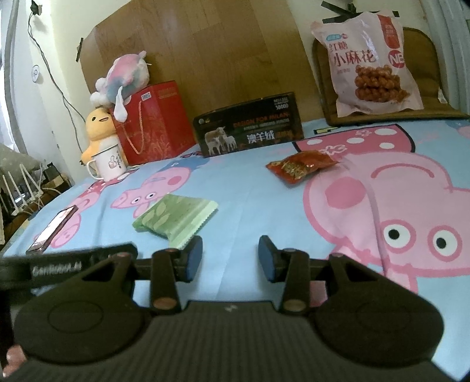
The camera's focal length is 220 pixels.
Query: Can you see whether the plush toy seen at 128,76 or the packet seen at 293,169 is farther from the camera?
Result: the plush toy
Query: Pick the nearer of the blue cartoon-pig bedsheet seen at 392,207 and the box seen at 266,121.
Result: the blue cartoon-pig bedsheet
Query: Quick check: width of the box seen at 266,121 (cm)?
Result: approx. 8.5 cm
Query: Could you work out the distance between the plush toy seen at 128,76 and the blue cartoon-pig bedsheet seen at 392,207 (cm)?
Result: approx. 61.4 cm
